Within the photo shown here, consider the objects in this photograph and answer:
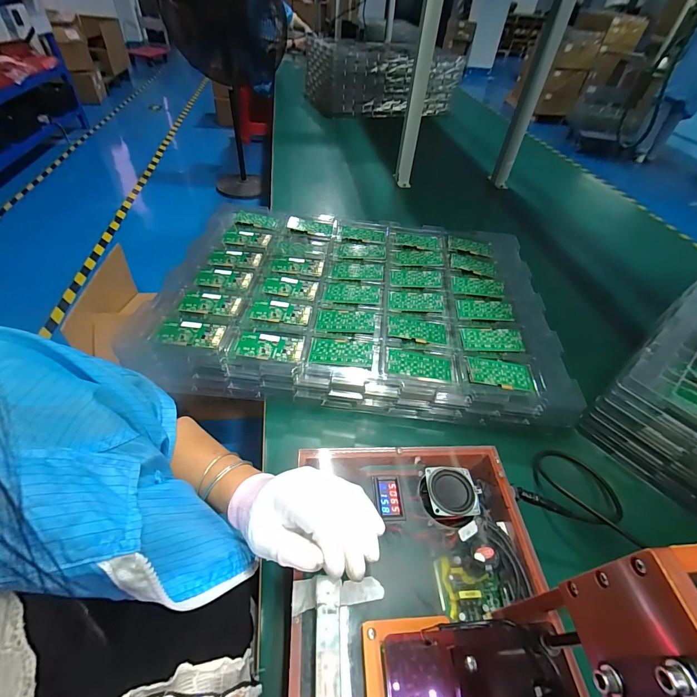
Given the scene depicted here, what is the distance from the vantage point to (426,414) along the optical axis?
1.741 ft

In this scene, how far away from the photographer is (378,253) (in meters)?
0.70

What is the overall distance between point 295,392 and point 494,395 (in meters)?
0.28

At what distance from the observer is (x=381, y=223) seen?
0.78 metres

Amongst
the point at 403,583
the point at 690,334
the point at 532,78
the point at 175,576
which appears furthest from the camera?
the point at 532,78

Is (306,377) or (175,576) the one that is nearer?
(175,576)

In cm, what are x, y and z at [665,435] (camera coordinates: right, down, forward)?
(41.9, 11.5, 46.0)

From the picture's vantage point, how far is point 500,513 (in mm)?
400

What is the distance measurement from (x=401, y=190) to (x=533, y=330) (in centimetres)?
73.6

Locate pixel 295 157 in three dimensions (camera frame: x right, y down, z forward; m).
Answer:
(-0.197, -0.707, 1.287)

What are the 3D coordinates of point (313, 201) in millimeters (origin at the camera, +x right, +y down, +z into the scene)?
(-126, -522, 1239)

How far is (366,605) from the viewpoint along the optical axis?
30.4cm

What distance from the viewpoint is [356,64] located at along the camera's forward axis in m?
1.50

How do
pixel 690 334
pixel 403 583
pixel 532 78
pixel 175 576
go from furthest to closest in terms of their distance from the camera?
pixel 532 78 → pixel 690 334 → pixel 403 583 → pixel 175 576

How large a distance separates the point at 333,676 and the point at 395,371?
1.100 ft

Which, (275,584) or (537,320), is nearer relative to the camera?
(275,584)

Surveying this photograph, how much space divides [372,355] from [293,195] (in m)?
0.96

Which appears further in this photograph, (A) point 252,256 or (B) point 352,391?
(A) point 252,256

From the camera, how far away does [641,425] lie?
476mm

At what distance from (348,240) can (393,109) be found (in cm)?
135.1

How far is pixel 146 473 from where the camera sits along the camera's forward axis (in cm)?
25.5

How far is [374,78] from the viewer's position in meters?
1.56

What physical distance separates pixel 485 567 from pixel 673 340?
1.534 feet
